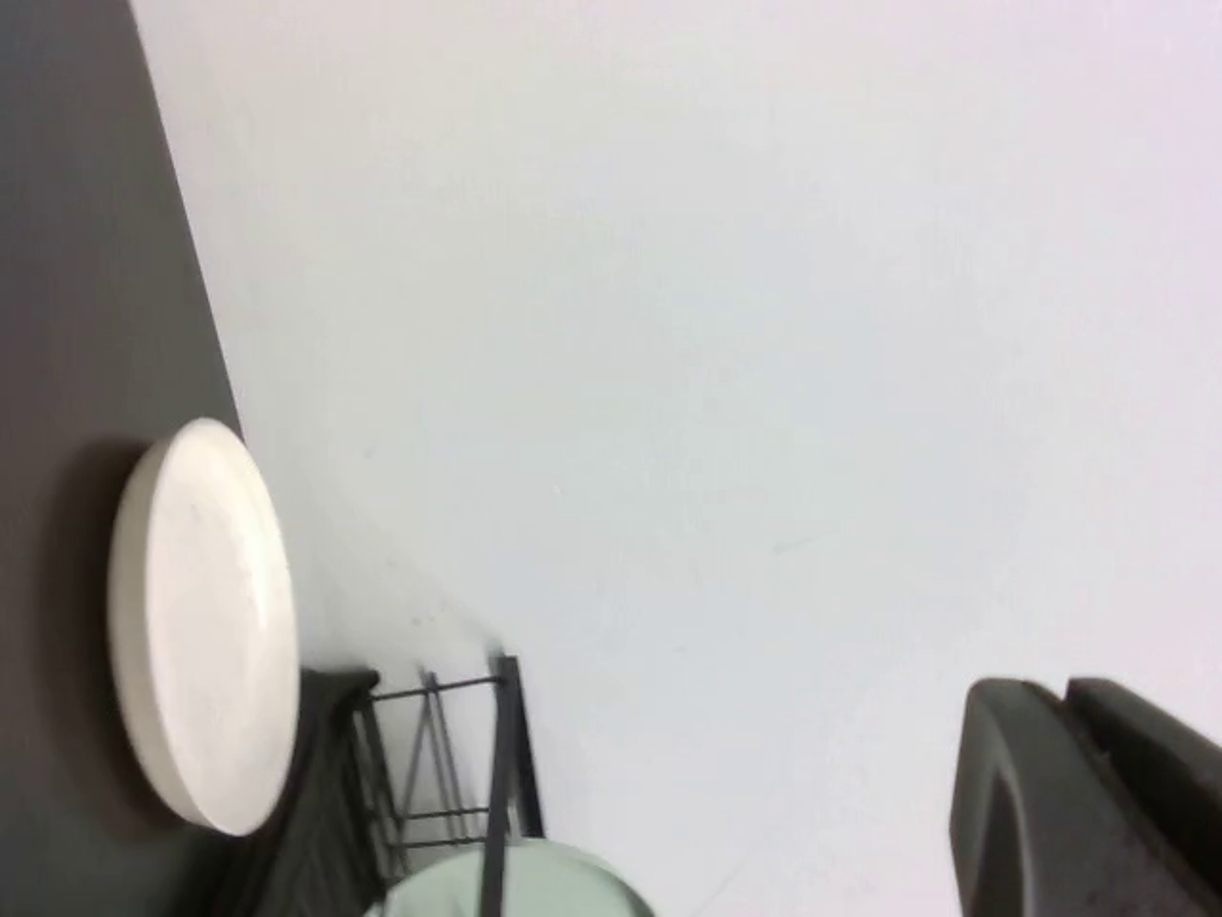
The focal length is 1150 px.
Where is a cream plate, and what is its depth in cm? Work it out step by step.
Location: (201, 591)
Endpoints: (185, 427), (218, 827)
Span in the image = sqrt((218 - 185)**2 + (827 - 427)**2) = 401 px
Real span ~ 17.8 cm
Distance = focal length * real span / span in the image = 1150 * 17.8 / 401 = 51.0 cm
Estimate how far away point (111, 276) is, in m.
0.52
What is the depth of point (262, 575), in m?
0.62
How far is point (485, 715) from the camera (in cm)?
76.0
